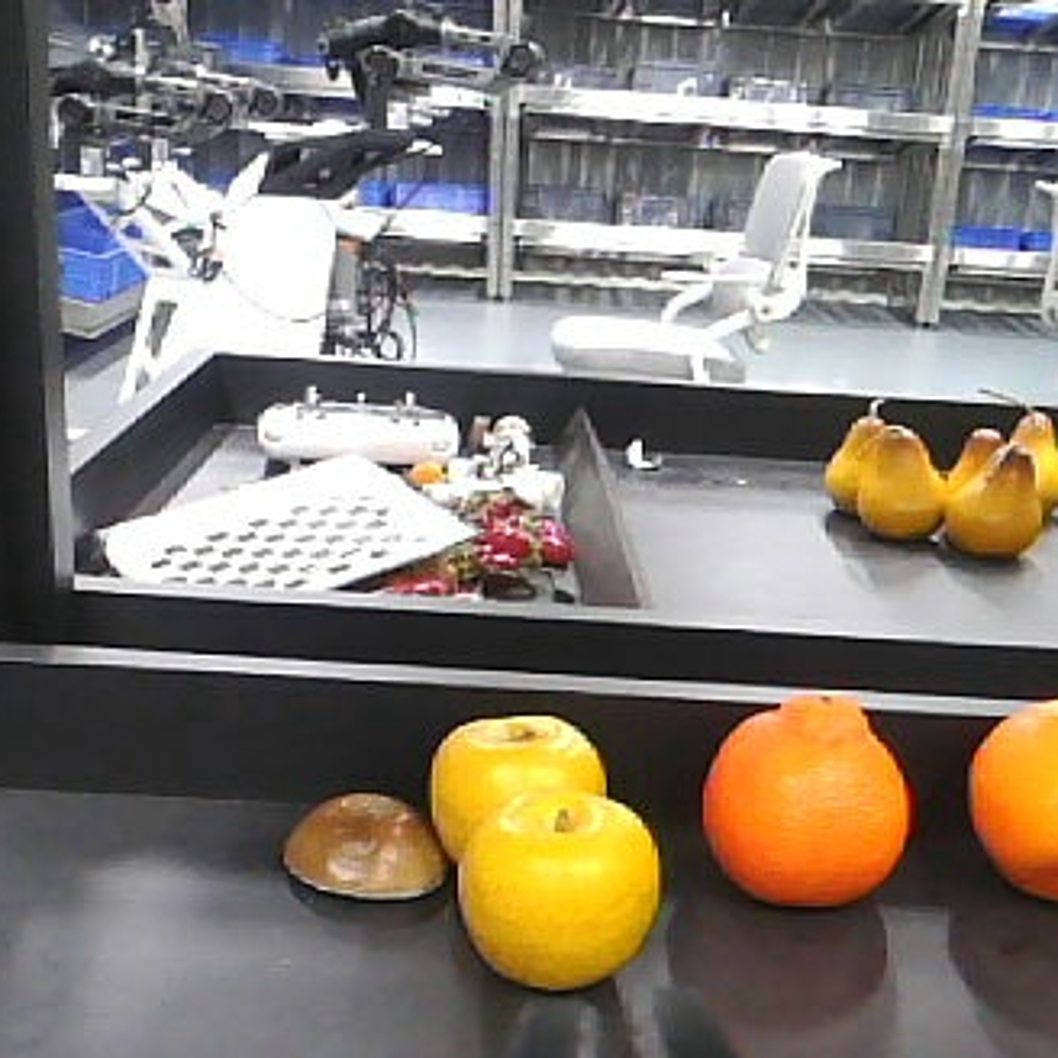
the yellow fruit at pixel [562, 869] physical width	8.2 cm
